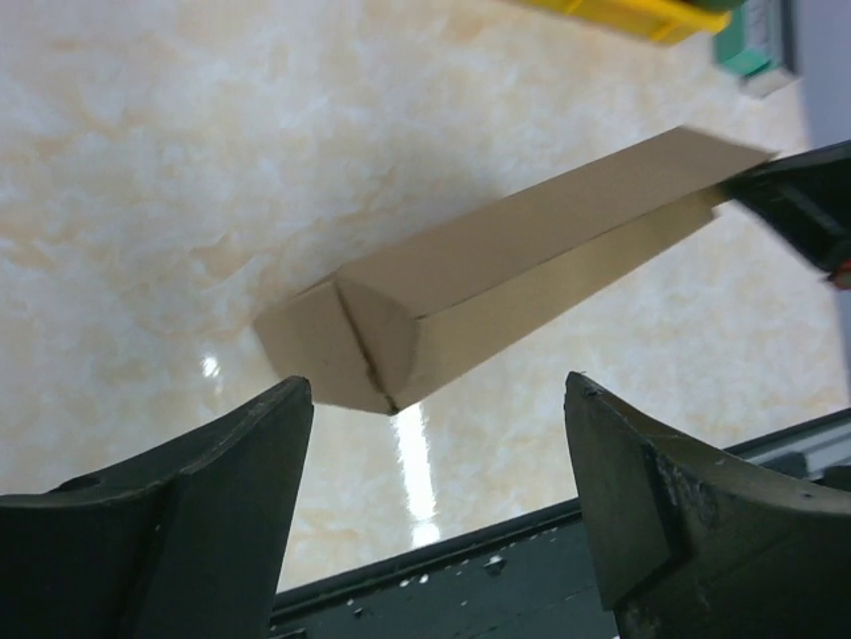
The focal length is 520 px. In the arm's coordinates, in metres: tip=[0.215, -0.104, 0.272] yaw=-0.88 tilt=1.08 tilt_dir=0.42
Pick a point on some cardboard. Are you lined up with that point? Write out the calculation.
Cardboard: at (415, 313)
Where the gripper would land, going straight down: (281, 392)
Gap right in the picture ≈ 0.011 m
Gap up in the picture ≈ 0.027 m
Picture right, in the arm's axes = (cos(yaw), sin(yaw)) = (cos(-0.88), sin(-0.88)) = (0.637, -0.771)
Picture up, in the arm's axes = (-sin(yaw), cos(yaw)) = (0.771, 0.637)
Move = gap right × picture right + gap up × picture up = 0.011 × (0.637, -0.771) + 0.027 × (0.771, 0.637) = (0.028, 0.009) m
Target = tip + move = (0.215, -0.104) + (0.028, 0.009) = (0.243, -0.095) m
Distance to move = √(0.028² + 0.009²) = 0.029 m
Lined up (within 0.02 m)? 0.029 ≥ 0.02, so no
